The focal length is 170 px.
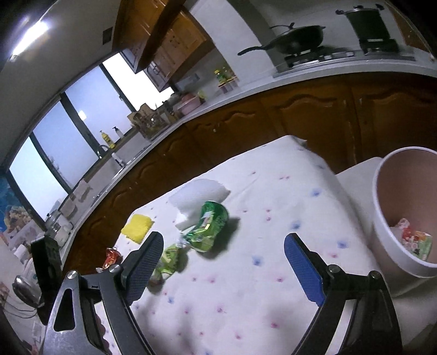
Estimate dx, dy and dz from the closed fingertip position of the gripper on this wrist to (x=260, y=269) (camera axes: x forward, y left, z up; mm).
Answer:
(71, -50, -72)

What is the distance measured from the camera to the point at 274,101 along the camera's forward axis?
704 mm

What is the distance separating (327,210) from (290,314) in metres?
0.147

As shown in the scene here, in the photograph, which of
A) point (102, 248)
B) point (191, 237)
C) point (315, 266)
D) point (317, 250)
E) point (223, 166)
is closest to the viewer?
point (315, 266)

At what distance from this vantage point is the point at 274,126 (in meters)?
0.820

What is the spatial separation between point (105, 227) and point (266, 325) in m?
1.491

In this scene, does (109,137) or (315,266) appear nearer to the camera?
(315,266)

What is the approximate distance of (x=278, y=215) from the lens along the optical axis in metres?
0.250

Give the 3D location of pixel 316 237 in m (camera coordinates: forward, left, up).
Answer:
(0.186, -0.122, -0.065)

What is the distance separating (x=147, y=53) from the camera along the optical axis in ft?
4.019

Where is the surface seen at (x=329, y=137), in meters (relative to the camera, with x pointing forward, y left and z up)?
(0.626, -0.490, 0.226)

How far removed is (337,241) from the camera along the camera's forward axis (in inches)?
6.42

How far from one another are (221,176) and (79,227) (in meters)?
1.413

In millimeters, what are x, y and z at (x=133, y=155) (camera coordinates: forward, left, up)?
(1650, 978, 347)

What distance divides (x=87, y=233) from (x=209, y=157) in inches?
53.06

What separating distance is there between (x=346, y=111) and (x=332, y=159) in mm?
276

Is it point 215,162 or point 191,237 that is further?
point 215,162

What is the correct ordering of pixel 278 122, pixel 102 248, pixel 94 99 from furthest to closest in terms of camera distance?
1. pixel 94 99
2. pixel 102 248
3. pixel 278 122

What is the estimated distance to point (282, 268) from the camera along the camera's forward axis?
184 mm

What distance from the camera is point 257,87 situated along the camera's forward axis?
0.700 meters

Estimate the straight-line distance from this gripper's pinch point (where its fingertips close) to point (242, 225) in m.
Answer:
0.156

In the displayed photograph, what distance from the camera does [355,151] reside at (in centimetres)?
56.3

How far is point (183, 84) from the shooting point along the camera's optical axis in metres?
1.875

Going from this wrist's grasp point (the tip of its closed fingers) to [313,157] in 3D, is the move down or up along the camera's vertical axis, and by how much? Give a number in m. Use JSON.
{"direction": "up", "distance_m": 0.098}

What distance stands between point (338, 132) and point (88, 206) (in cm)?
224.9

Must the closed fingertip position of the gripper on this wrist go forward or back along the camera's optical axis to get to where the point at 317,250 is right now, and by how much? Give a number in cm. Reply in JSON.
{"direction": "forward", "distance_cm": 4.3}

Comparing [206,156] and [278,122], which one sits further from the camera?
[206,156]
